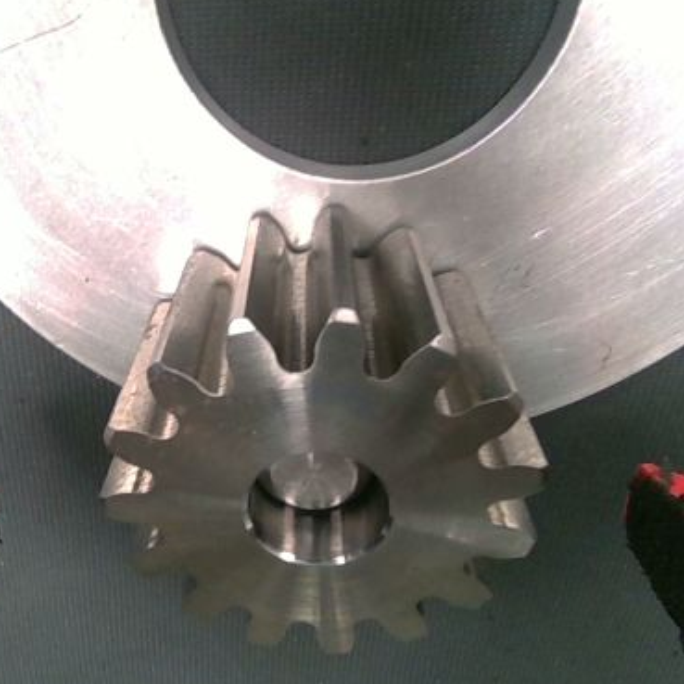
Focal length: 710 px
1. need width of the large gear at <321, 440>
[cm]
4.7 centimeters
